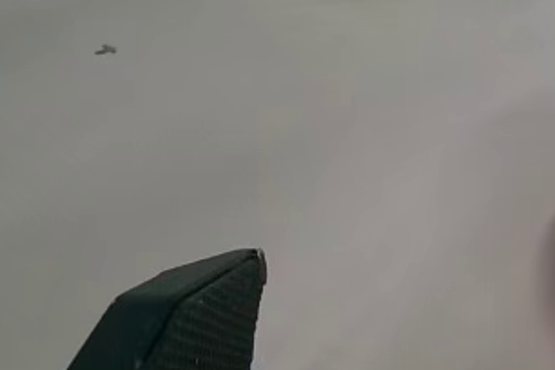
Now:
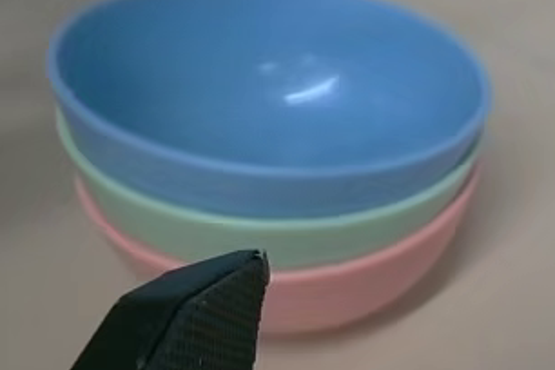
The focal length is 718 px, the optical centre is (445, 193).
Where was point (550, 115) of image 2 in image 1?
out of view
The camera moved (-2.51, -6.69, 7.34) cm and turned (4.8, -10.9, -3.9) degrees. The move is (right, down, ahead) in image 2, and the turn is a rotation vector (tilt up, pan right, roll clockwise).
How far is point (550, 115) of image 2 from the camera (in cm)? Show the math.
Same point in image 1: out of view, so can't triangulate
Depth by eye ≈ 36.3 cm
